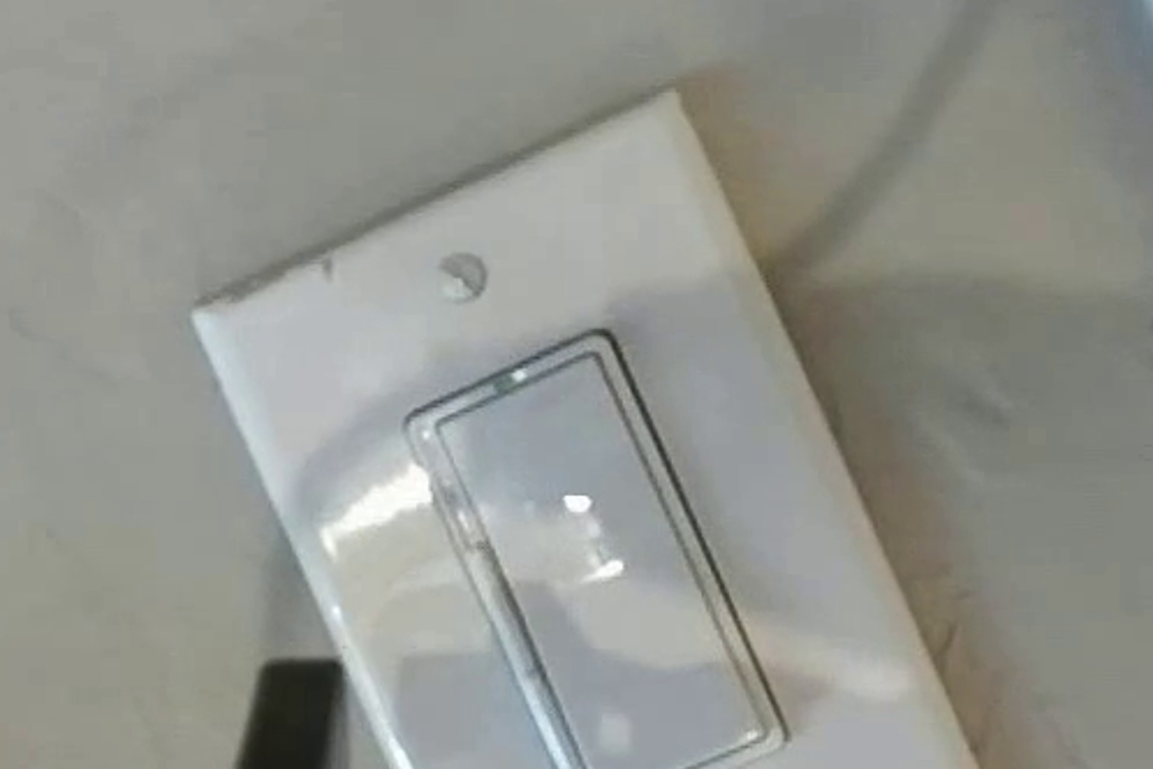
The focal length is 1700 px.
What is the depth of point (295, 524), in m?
0.252
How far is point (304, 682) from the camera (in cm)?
14.8
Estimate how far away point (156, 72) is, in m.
0.255
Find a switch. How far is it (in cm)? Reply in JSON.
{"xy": [607, 580], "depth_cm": 24.5}
